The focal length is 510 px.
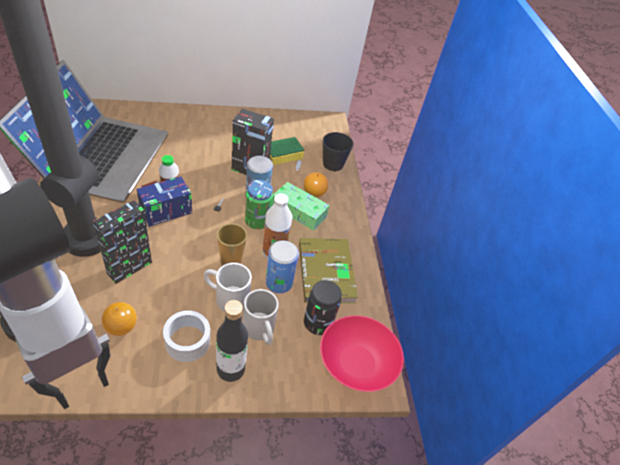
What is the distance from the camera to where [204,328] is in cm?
107.4

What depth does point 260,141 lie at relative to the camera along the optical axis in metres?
1.35

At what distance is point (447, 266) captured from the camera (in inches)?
59.90

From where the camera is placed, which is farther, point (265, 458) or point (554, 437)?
point (554, 437)

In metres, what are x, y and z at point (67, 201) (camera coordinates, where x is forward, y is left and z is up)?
(1.051, 0.513, 0.065)

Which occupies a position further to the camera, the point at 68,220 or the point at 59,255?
the point at 68,220

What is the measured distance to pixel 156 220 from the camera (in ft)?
4.18

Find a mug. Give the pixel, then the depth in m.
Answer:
(230, 280), 1.169 m

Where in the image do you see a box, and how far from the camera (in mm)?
(124, 241), 1080 mm

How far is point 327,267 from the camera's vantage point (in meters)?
1.24

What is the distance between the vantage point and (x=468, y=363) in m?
1.38

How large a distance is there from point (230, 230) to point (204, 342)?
28.1cm

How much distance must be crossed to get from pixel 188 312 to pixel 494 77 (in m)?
0.93

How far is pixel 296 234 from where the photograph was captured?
4.359ft

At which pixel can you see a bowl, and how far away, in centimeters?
(362,353), 111.9 centimeters

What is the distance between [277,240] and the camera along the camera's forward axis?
1.20 metres

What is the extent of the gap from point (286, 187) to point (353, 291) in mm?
353

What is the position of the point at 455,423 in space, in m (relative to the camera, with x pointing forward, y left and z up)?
(1.444, -0.404, -0.534)

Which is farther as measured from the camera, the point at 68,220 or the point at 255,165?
the point at 255,165

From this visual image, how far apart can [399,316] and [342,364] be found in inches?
34.19
